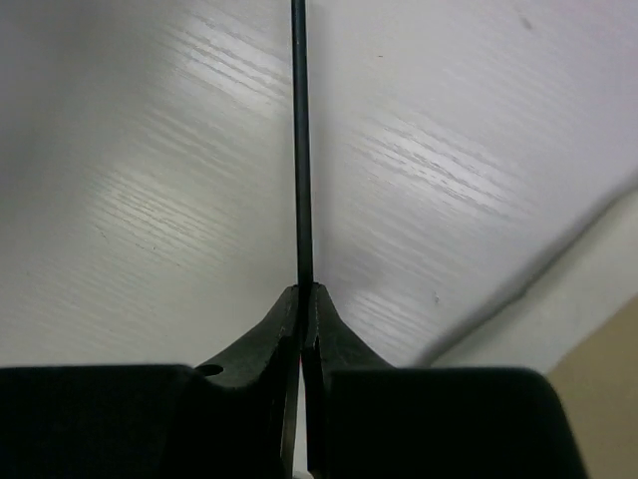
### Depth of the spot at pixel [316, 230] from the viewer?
About 0.16 m

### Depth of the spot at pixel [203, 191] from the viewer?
About 0.15 m

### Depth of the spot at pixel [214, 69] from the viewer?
About 0.14 m

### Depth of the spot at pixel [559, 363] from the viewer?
About 0.17 m

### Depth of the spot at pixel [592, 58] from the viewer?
About 0.14 m

